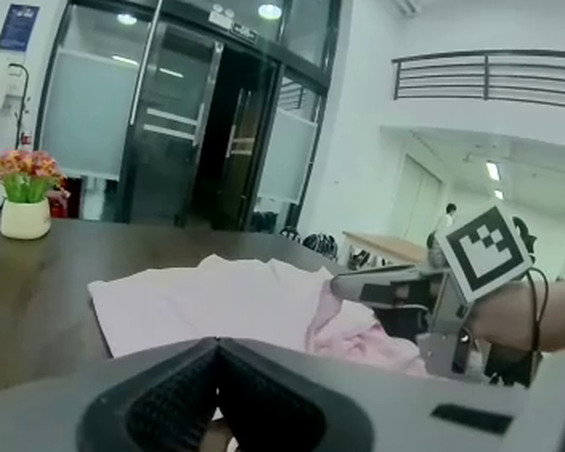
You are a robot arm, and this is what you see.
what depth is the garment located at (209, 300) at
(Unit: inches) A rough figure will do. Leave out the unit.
14
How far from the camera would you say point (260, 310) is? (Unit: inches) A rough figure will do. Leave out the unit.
15
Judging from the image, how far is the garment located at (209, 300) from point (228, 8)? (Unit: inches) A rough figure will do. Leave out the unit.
136
